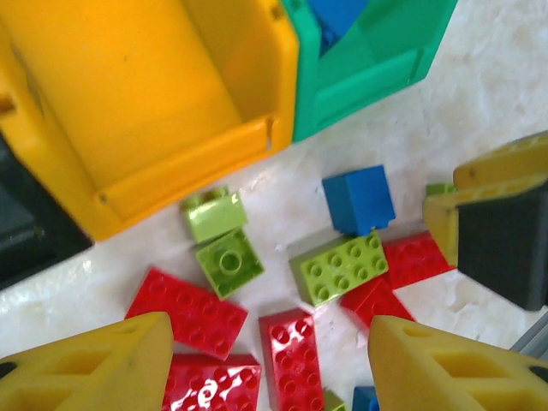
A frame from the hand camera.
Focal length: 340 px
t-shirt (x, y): T-shirt not visible
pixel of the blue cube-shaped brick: [360, 201]
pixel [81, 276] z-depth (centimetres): 19.0
